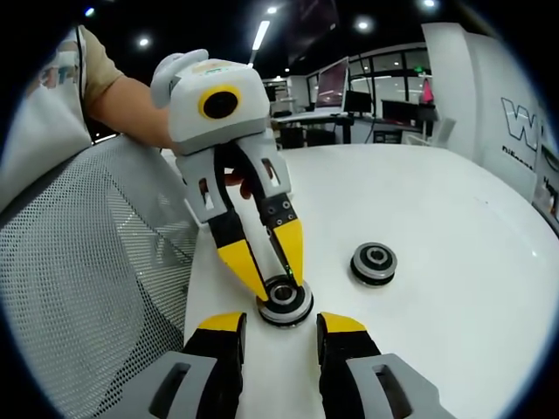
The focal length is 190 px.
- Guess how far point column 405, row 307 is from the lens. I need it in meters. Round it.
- 0.12 m.
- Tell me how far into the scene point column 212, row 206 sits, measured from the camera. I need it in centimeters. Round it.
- 12 cm.
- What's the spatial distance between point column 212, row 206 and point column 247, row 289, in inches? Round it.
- 3 in.
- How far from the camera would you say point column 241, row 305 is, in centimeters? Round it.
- 14 cm.
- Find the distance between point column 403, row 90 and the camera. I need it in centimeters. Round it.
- 196 cm.
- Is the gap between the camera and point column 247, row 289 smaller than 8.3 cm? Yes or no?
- No.
